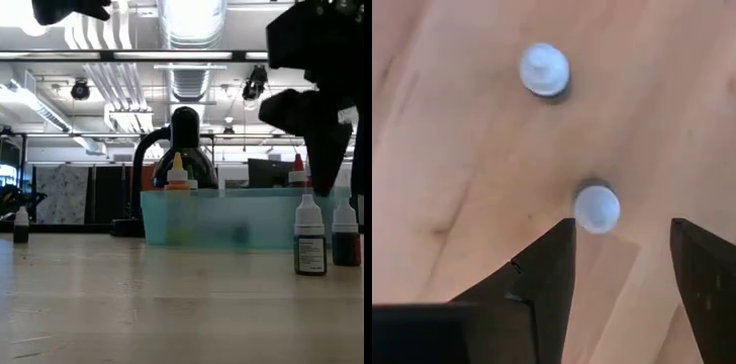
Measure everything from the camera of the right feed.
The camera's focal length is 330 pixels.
- I need the width of the white-capped bottle at pixel (595, 206).
- ~1.7 centimetres
- Quick one: depth of the white-capped bottle at pixel (595, 206)?
- ~12.5 centimetres
